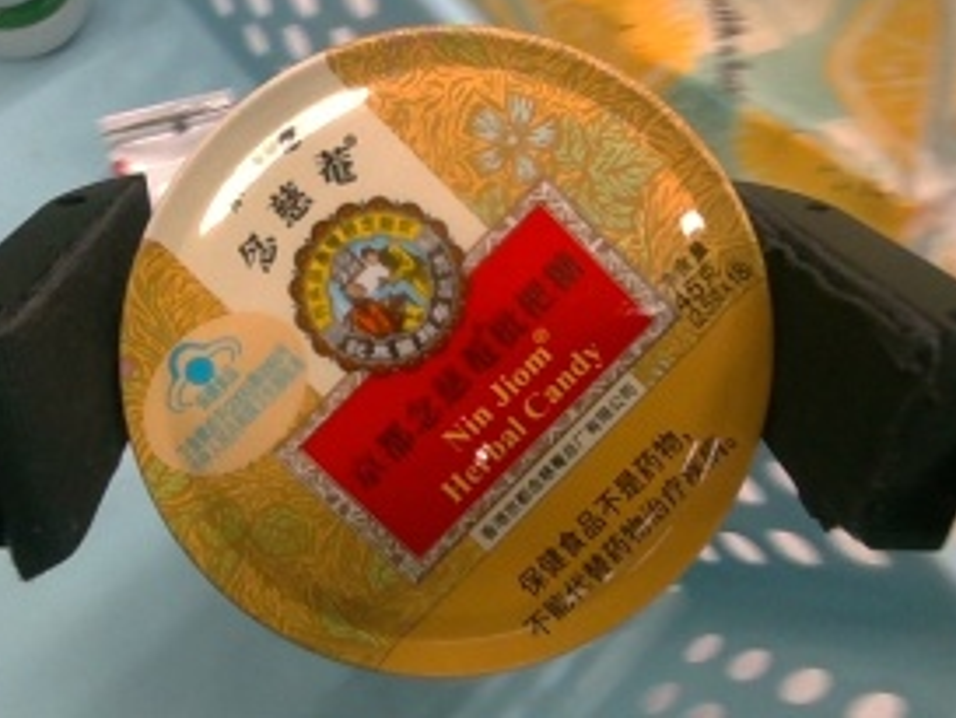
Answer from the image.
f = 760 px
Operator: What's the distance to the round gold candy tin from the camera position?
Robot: 7.5 cm.
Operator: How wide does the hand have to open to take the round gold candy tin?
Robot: That'd be about 6.6 cm.
